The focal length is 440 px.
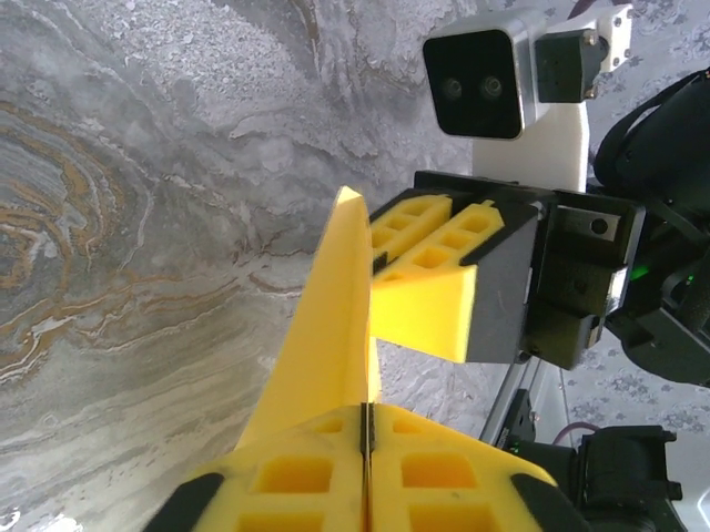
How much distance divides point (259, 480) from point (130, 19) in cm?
16.2

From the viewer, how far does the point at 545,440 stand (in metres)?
0.59

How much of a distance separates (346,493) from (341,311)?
0.122ft

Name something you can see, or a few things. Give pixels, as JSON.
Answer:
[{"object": "paper", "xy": [334, 334]}]

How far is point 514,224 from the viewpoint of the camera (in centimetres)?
14.7

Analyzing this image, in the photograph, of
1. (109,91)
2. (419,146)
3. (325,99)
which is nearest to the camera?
(109,91)

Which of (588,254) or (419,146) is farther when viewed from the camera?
(419,146)

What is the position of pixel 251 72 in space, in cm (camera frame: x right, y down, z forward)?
(-5.0, -8.9, 19.7)

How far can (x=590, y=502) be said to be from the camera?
357 mm

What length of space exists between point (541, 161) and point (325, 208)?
0.364ft

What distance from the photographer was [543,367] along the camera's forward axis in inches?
24.07

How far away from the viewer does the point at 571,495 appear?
37.3 cm

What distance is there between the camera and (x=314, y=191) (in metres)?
0.23

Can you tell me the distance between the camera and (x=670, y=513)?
0.33 m

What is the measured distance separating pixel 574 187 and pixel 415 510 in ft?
0.51

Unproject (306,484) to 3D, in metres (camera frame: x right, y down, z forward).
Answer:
(-0.009, 0.036, 0.072)

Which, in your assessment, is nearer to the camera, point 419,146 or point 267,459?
point 267,459

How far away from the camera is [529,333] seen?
0.591 feet
